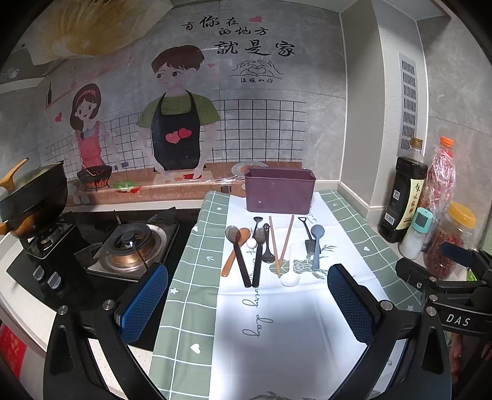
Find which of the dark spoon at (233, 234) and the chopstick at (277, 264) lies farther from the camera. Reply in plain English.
Comparing the chopstick at (277, 264) and the dark spoon at (233, 234), the more distant object is the dark spoon.
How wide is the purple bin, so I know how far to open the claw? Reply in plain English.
For the purple bin, the width is 180 mm.
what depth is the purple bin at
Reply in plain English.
The distance between the lens and the purple bin is 492 mm.
